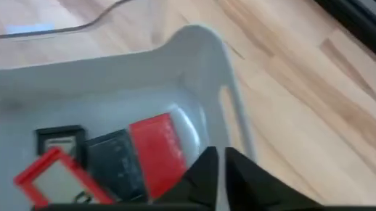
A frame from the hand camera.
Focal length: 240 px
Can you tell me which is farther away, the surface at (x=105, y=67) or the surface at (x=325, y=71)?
The surface at (x=325, y=71).
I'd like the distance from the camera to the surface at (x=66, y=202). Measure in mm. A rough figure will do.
175 mm.
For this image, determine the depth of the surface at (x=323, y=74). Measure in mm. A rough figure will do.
257 mm.
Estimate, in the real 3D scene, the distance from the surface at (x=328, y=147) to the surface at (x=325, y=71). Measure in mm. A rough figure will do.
87 mm.
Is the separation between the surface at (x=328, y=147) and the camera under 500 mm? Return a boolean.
True
